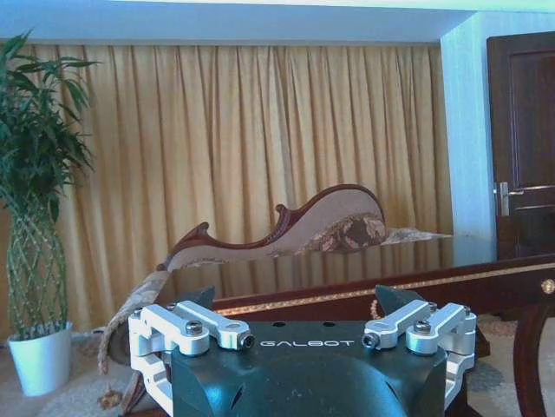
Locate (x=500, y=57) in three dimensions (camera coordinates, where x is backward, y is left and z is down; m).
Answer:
(-2.382, -1.556, -1.087)

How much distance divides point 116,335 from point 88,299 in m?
1.60

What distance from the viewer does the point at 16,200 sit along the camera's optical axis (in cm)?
200.2

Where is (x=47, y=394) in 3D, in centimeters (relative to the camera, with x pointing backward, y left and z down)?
(-201.0, 137.3, 107.8)

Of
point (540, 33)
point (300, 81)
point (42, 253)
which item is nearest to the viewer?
point (42, 253)

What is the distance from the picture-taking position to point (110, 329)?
1370mm

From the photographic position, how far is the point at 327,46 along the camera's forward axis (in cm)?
314.3

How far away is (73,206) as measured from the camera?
8.850 feet

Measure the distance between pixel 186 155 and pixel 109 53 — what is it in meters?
1.00

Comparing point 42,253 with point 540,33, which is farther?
point 540,33

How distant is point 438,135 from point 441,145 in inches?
3.98

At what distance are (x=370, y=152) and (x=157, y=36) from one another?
6.741 feet

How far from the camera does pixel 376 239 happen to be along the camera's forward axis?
90.77 inches

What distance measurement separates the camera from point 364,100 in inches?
126.65

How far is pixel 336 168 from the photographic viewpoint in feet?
10.49

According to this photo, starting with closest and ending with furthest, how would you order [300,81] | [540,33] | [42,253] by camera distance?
[42,253] → [540,33] → [300,81]

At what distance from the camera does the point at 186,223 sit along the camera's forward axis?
292.2 centimetres

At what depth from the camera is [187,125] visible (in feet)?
9.48

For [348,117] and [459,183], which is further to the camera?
[348,117]

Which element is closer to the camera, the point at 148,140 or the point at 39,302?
the point at 39,302

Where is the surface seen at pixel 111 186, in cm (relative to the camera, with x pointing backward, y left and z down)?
(-277.2, 136.5, -21.5)

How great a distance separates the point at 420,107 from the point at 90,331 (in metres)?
3.59

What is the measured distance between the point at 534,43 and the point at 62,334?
368.0 cm
